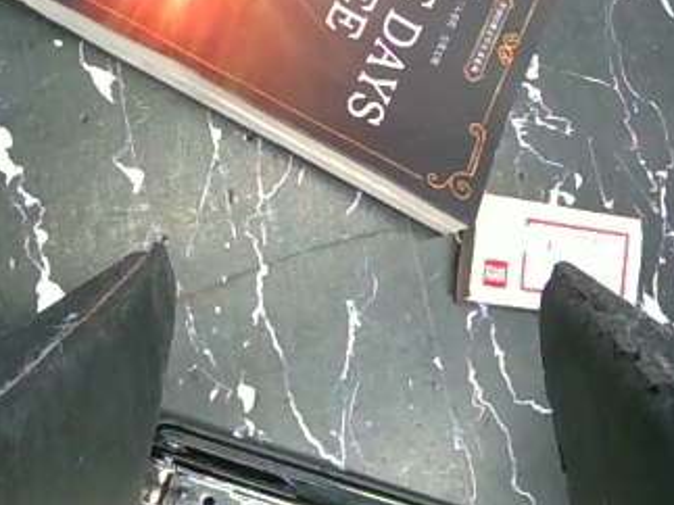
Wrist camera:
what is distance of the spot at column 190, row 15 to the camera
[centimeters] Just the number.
29.2
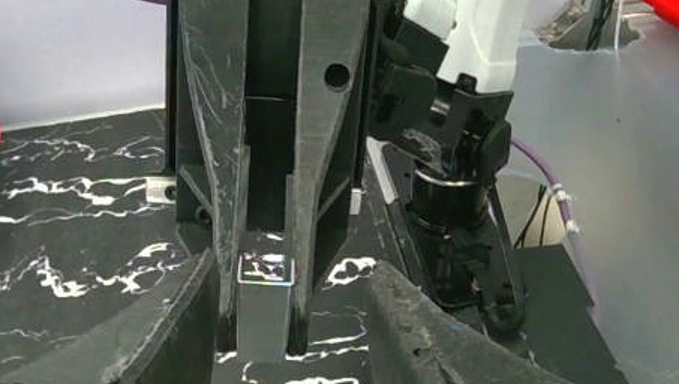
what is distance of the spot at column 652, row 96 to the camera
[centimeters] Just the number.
68.9
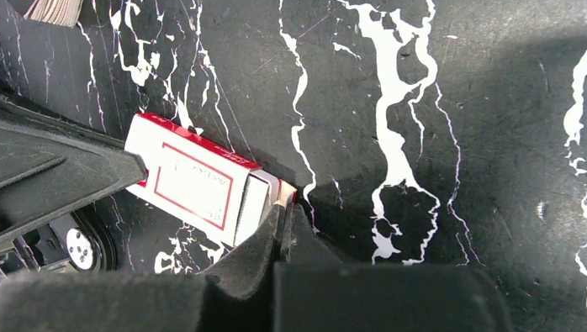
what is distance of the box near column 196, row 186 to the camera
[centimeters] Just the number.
16.3
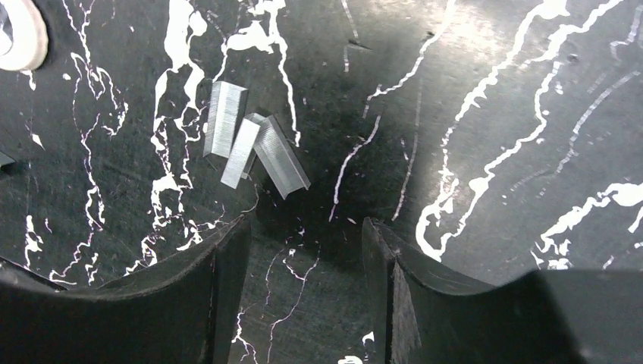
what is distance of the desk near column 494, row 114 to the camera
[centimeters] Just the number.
12.7
